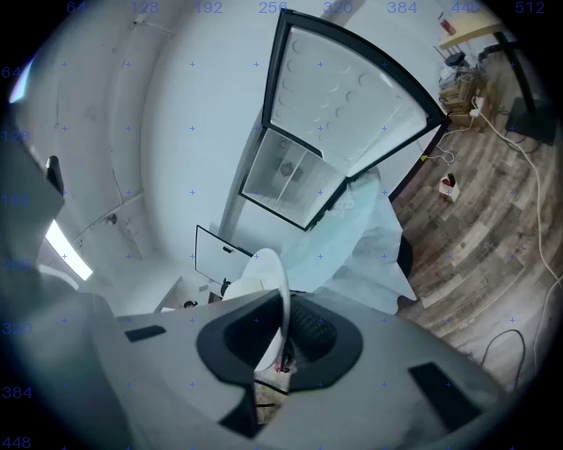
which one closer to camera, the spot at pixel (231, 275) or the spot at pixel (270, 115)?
the spot at pixel (270, 115)
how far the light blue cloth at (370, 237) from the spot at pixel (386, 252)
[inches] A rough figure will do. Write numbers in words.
four inches
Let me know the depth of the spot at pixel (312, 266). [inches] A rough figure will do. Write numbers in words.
twenty-one inches
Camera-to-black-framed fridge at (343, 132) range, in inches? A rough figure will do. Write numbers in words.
fourteen inches
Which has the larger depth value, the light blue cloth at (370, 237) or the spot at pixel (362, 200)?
the spot at pixel (362, 200)
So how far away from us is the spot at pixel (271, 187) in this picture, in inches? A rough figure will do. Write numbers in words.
thirty-three inches
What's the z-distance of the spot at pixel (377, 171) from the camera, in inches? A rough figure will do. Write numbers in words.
sixteen inches
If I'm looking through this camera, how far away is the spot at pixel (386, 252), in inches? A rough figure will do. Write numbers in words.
fifteen inches
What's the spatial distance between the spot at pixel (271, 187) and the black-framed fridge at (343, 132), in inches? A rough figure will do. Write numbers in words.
twenty-two inches
